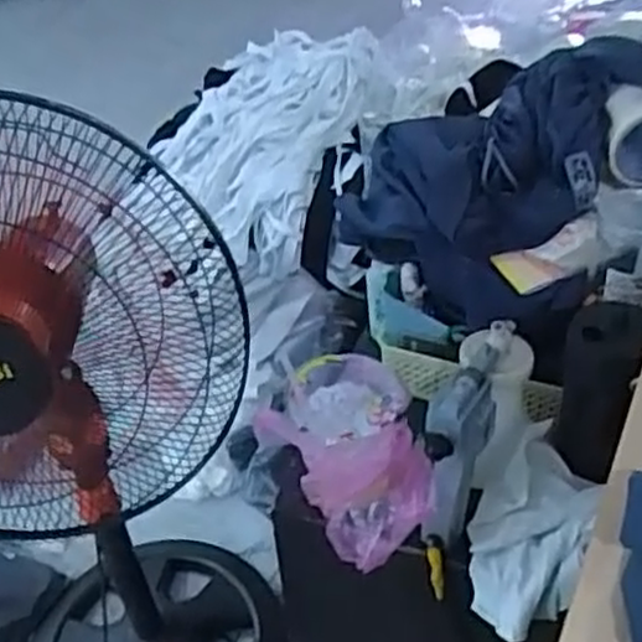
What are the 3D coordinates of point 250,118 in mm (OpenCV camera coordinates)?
(-115, -333, 1422)

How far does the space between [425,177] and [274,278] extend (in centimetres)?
44.2

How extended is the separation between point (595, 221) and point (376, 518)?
41.0 cm

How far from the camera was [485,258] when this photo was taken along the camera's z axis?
0.998 meters

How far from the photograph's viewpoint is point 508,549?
0.906 metres

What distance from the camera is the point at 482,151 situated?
38.41 inches

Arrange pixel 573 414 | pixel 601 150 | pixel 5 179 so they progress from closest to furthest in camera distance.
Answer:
pixel 5 179 < pixel 573 414 < pixel 601 150

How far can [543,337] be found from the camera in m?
0.982

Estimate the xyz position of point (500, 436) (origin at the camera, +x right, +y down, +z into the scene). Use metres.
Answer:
(0.190, 0.123, 0.924)

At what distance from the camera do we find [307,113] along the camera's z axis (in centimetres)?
143.0

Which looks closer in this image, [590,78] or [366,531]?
[366,531]

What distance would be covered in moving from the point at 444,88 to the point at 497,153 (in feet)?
1.066

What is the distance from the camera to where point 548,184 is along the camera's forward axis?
0.963m

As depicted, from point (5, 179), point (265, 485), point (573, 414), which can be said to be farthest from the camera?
point (265, 485)

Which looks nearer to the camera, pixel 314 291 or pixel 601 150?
pixel 601 150

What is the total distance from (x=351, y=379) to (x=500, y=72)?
0.561 meters

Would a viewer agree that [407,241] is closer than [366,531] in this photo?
No

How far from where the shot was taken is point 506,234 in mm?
984

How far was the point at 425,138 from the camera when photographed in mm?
1085

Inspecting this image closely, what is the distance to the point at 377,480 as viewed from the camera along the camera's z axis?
88.6 cm

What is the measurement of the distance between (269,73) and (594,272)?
78.2cm

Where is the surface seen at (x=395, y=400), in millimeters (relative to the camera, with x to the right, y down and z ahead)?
(76, 81, 882)

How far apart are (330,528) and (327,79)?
2.644 ft
